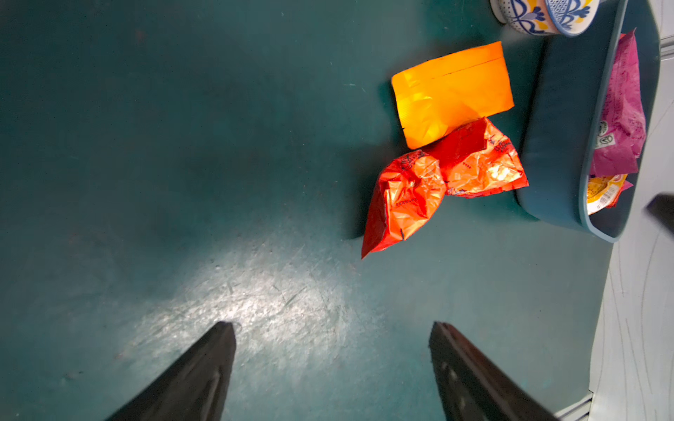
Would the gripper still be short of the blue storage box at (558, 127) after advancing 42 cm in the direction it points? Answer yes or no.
No.

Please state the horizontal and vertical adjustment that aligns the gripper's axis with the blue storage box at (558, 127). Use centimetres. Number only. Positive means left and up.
(-22.9, 4.6)

